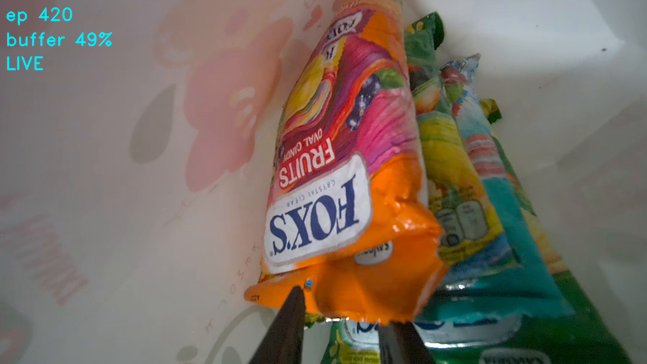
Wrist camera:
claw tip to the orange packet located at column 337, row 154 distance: 54 millimeters
